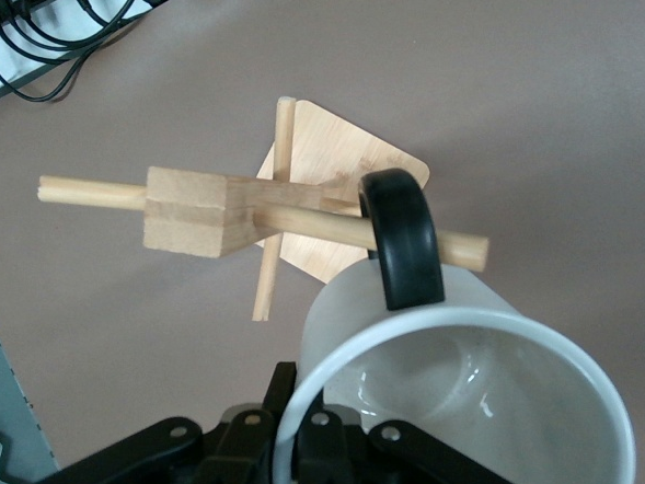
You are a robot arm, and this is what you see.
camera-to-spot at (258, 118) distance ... 460 mm.
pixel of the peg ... (332, 226)
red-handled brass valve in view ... No.
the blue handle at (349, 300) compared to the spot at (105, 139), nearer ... Not in frame.
